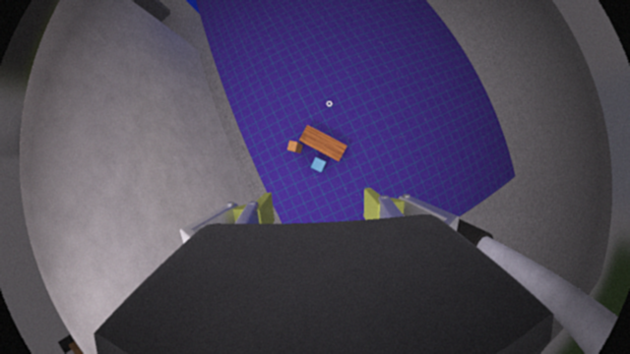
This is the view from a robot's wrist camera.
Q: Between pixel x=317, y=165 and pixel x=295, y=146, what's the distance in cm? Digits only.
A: 7.8
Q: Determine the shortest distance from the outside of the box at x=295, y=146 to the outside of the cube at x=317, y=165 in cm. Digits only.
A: 4.1
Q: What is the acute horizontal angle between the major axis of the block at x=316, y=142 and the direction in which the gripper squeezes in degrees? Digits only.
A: 31
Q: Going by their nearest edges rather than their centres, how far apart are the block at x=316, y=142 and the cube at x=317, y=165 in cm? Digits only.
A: 1.5
